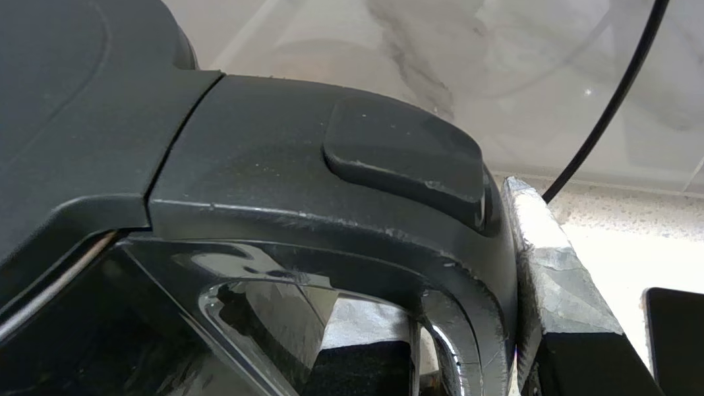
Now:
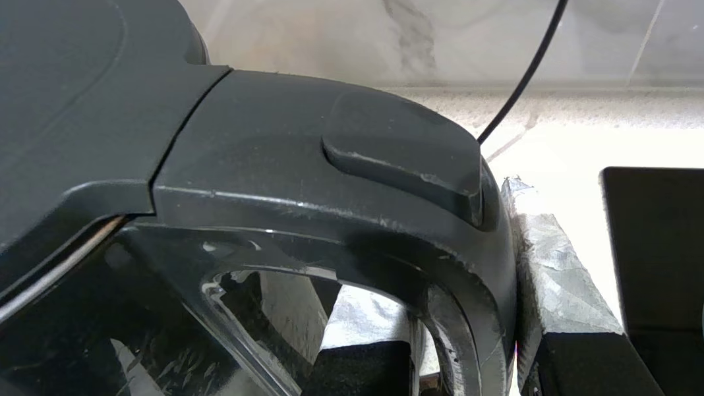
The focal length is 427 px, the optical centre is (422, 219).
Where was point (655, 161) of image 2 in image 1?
out of view
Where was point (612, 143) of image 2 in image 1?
[659, 255]
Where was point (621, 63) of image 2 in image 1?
[681, 165]
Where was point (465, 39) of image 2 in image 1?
[492, 117]
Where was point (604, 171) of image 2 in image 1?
[647, 292]
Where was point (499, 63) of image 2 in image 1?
[530, 148]
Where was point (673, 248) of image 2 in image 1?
out of view
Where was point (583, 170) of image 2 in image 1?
[622, 286]
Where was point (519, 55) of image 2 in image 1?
[556, 141]
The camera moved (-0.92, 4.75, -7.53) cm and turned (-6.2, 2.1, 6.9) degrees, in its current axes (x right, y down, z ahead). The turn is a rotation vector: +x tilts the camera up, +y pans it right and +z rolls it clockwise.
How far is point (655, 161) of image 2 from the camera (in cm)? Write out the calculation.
Same point in image 1: out of view, so can't triangulate
Depth ≈ 43.7 cm
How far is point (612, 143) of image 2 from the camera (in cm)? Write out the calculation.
Same point in image 1: (659, 255)
Lens distortion: small
With the camera's turn undone = (659, 255) rotated by (6.2, -2.1, -6.9) degrees = (639, 181)
Disparity in y = 181 − 143 = 38 px
Pixels from centre = 181 − 219 = -38 px
Depth = (focal length × move down − pixels from centre × move ahead) ÷ disparity = (427 × 4.75 − (-38) × (-7.53)) ÷ 38 = (2028.25 − 286.14) ÷ 38 = 1742.11 ÷ 38 = 45.8 cm
